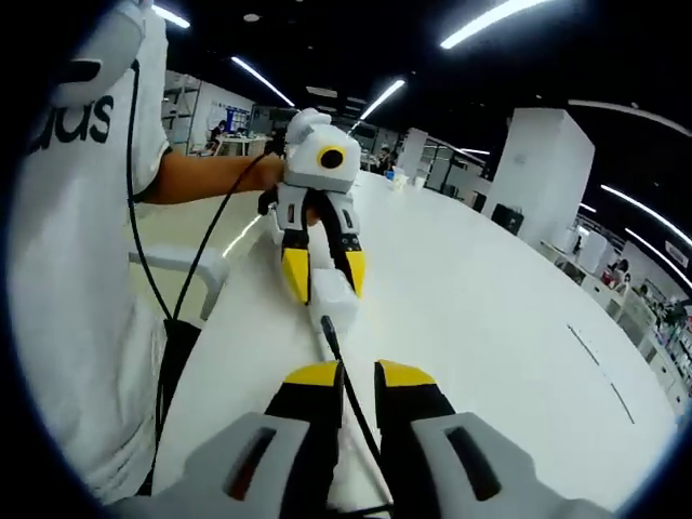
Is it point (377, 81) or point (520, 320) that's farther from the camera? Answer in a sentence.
Of point (377, 81) and point (520, 320), the one with the larger depth is point (377, 81).
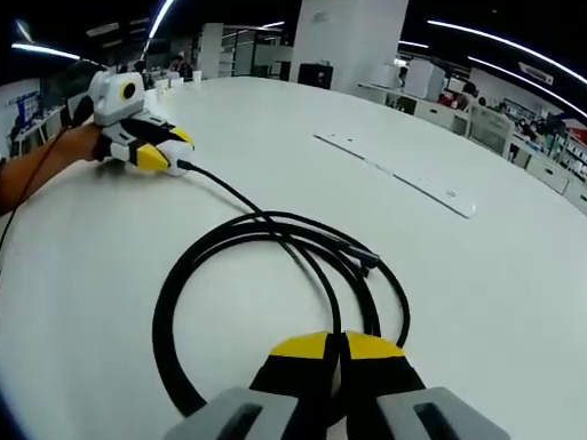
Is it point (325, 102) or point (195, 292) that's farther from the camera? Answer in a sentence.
Of point (325, 102) and point (195, 292), the one with the larger depth is point (325, 102).
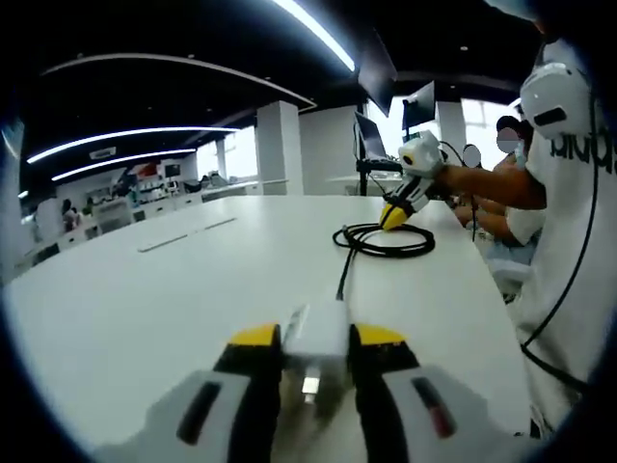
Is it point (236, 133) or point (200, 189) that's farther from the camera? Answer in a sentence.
Of point (236, 133) and point (200, 189), the one with the larger depth is point (236, 133).
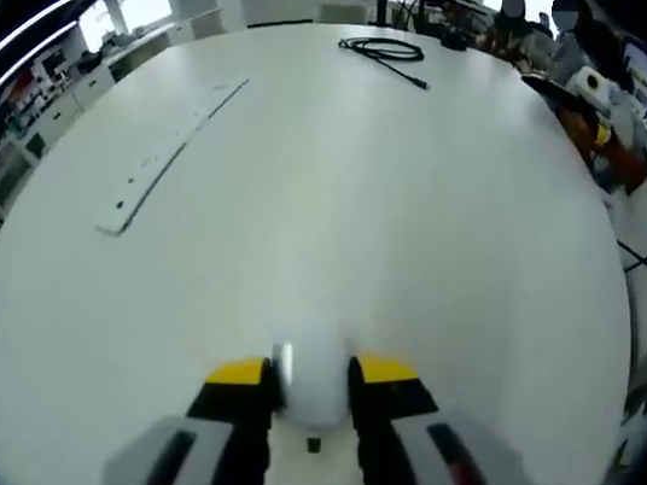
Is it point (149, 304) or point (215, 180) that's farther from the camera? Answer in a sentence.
Of point (149, 304) and point (215, 180), the one with the larger depth is point (215, 180).
